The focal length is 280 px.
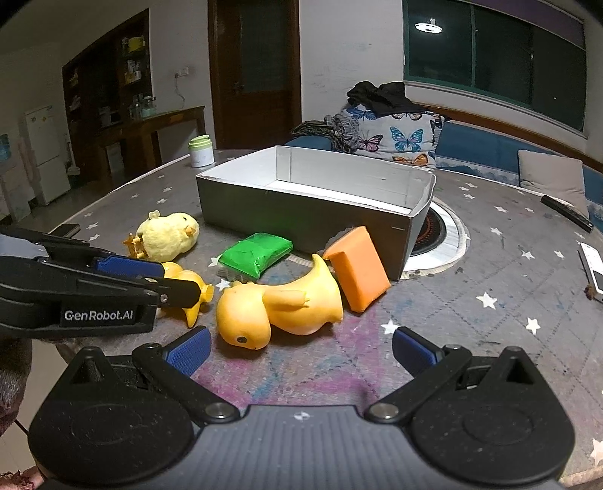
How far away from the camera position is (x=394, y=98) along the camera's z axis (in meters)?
1.511

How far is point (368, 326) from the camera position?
0.732 ft

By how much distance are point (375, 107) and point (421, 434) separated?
1870 mm

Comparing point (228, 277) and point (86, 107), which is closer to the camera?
point (228, 277)

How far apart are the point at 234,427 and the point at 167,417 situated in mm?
15

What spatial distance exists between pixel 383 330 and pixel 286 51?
2.524m

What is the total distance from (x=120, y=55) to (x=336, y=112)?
9.119ft

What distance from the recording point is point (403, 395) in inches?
2.41

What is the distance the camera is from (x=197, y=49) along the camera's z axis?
6.294ft

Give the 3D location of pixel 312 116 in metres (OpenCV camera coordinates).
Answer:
(0.090, -1.145, 2.013)

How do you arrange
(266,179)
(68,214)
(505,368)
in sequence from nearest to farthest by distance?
(505,368)
(266,179)
(68,214)

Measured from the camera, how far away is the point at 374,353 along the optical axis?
0.200 m

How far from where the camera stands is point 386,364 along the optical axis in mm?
191

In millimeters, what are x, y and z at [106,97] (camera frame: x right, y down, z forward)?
(-2838, -2390, 2816)

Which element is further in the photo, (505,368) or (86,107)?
(86,107)

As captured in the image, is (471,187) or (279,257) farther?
(471,187)

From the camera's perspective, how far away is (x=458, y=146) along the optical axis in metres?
1.593

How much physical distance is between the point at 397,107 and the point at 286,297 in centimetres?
176.6

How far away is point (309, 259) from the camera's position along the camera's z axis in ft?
1.004

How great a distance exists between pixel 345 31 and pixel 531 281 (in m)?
2.142

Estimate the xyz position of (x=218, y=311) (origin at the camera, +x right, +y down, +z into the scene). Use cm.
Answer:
(-6.0, 3.6, 19.3)

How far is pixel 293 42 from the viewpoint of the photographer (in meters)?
1.690

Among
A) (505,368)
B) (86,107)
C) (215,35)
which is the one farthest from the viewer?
(86,107)
